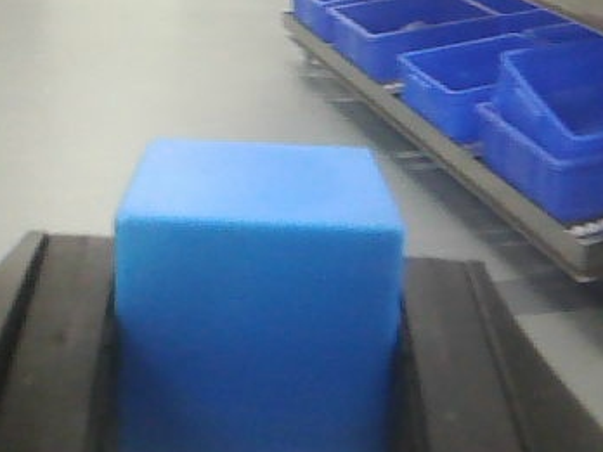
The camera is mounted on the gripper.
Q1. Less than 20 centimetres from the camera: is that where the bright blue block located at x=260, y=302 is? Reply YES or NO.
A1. YES.

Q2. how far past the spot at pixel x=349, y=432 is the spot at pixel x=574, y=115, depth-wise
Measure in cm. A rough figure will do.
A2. Roughly 208 centimetres.

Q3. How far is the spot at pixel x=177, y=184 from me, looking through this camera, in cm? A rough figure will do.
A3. Roughly 10 centimetres.

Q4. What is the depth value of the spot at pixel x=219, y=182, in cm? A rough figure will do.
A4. Roughly 10 centimetres.

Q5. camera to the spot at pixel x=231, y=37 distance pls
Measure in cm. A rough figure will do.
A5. Roughly 359 centimetres.

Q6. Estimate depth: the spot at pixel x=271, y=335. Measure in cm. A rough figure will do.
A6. Roughly 10 centimetres.

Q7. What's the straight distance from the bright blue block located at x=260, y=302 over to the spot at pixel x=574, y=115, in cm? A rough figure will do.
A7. Roughly 221 centimetres.

